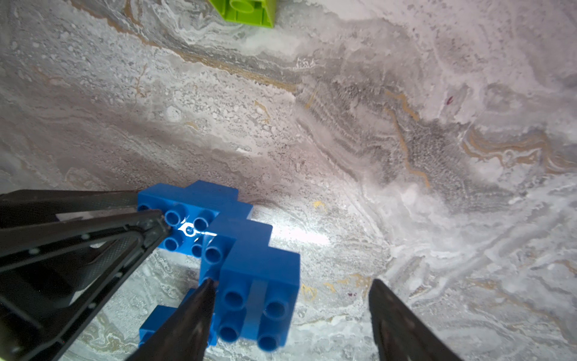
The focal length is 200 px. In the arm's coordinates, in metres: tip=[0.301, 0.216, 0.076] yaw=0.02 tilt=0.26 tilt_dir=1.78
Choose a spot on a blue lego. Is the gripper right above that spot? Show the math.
Blue lego: at (255, 271)
Spot straight below the gripper: (290, 292)
Gap right in the picture ≈ -0.013 m
Gap up in the picture ≈ 0.020 m
Picture right, in the arm's axes = (cos(yaw), sin(yaw)) = (cos(0.02), sin(0.02)) = (1.000, 0.020)
Picture up, in the arm's axes = (-sin(yaw), cos(yaw)) = (-0.020, 1.000)
Move = gap right · picture right + gap up · picture up = -0.013 · (1.000, 0.020) + 0.020 · (-0.020, 1.000) = (-0.013, 0.020) m
Target = tip + move = (0.301, 0.216) + (-0.013, 0.020) = (0.288, 0.236) m
Distance to move = √((-0.013)² + 0.020²) = 0.024 m
Lined up (within 0.02 m)? 0.024 ≥ 0.02, so no
